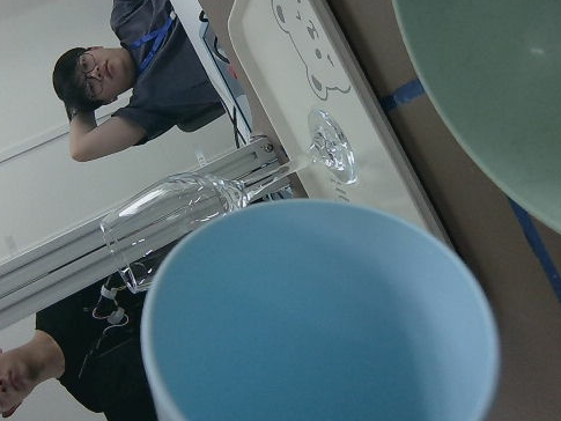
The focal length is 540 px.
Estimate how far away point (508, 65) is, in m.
0.181
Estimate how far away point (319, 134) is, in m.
0.456
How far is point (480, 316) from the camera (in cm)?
14.3
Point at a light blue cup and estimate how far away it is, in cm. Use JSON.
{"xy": [349, 337], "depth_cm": 18.2}
